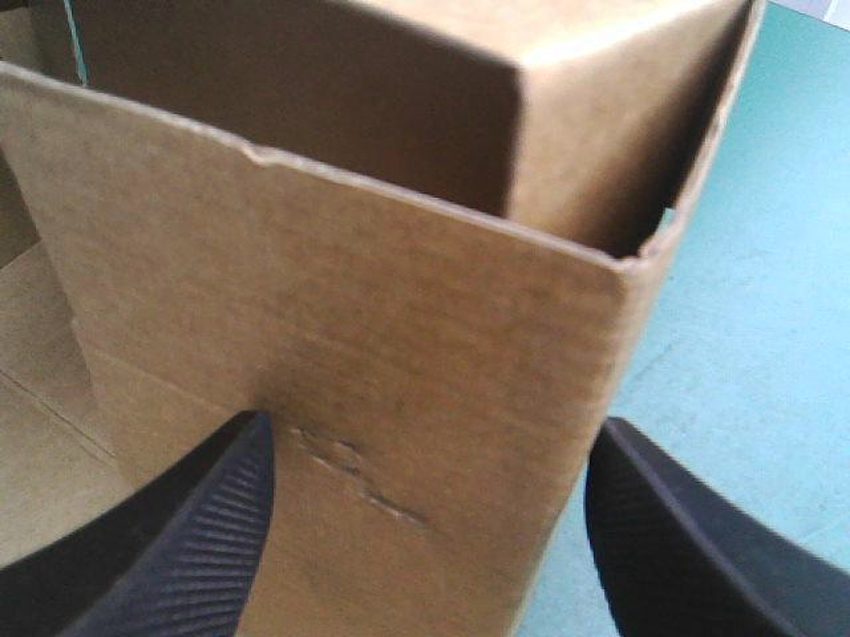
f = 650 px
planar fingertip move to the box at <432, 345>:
0cm right / 3cm up
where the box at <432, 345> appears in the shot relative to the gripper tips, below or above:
above
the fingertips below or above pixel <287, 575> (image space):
above
